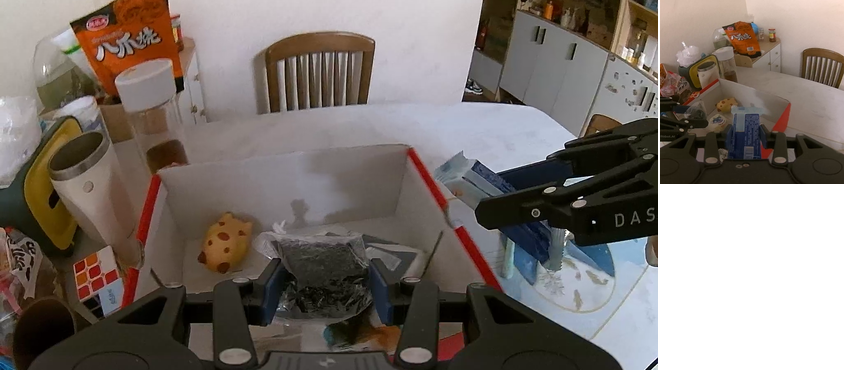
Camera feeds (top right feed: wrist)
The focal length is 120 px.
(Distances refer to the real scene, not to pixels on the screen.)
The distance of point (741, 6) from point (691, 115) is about 1169 millimetres.
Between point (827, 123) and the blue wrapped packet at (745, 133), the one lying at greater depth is point (827, 123).
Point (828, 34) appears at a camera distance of 783 millimetres.
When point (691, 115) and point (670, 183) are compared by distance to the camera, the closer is point (670, 183).
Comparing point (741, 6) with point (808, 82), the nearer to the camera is point (808, 82).
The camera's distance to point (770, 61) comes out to 944 millimetres.
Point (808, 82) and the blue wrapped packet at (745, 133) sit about 494 millimetres from each other.
